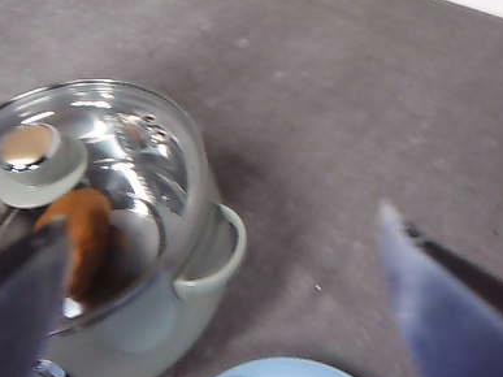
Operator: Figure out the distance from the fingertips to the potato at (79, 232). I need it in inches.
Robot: Roughly 14.5 in
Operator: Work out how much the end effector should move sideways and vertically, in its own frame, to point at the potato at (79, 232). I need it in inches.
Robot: Left by 4.7 in, then down by 7.3 in
